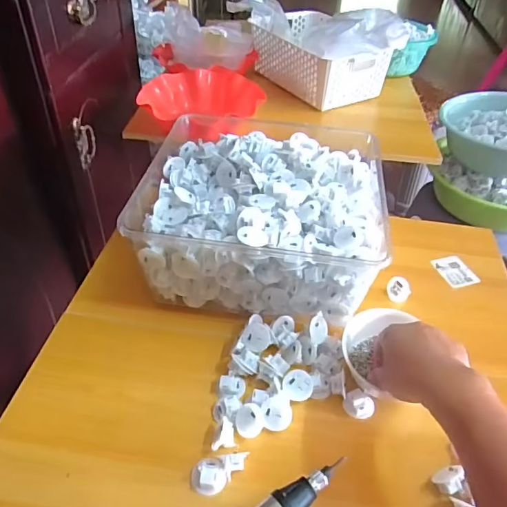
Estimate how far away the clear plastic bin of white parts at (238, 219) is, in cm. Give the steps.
Opposite edges: (117, 219), (388, 219)
True size: about 36.8 cm
Size in the image = 388 - 117 = 271 px
Focal length: about 460 px
Distance = focal length * true size / size in the image = 460 * 36.8 / 271 = 62.5 cm
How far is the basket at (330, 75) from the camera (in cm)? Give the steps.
Opposite edges: (251, 24), (380, 93)
True size: about 32.3 cm
Size in the image = sqrt((380 - 251)^2 + (93 - 24)^2) = 146 px
Distance = focal length * true size / size in the image = 460 * 32.3 / 146 = 101.8 cm
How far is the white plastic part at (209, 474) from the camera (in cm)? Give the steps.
Opposite edges: (209, 458), (209, 496)
True size: about 3.7 cm
Size in the image = 496 - 458 = 38 px
Distance = focal length * true size / size in the image = 460 * 3.7 / 38 = 44.8 cm
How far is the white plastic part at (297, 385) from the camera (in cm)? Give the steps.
Opposite edges: (297, 369), (297, 401)
True size: about 3.7 cm
Size in the image = 401 - 369 = 32 px
Distance = focal length * true size / size in the image = 460 * 3.7 / 32 = 53.2 cm
